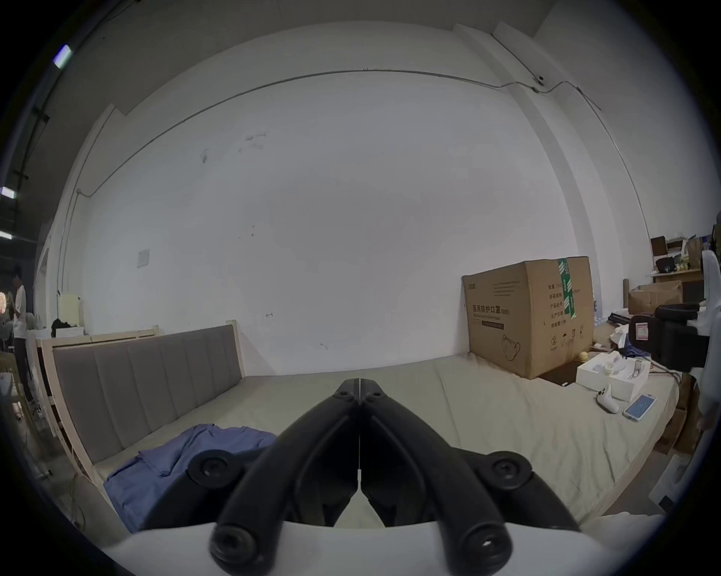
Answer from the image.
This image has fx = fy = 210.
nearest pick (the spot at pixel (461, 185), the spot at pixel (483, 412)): the spot at pixel (483, 412)
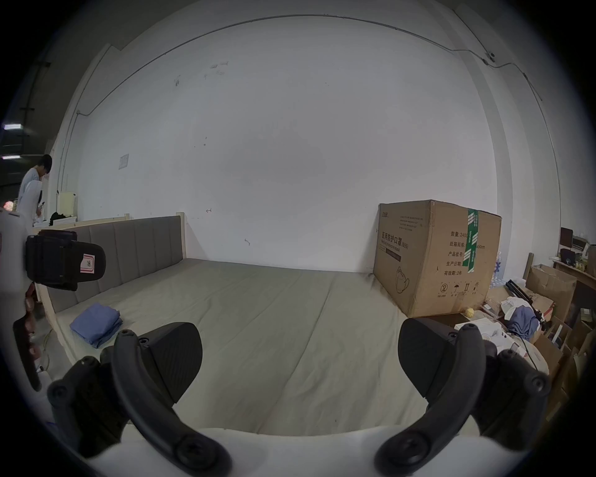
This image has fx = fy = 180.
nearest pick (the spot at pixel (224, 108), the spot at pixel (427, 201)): the spot at pixel (427, 201)
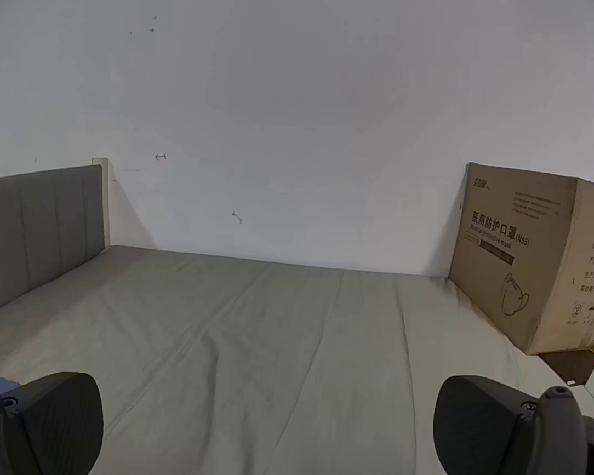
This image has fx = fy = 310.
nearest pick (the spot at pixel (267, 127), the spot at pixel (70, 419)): the spot at pixel (70, 419)
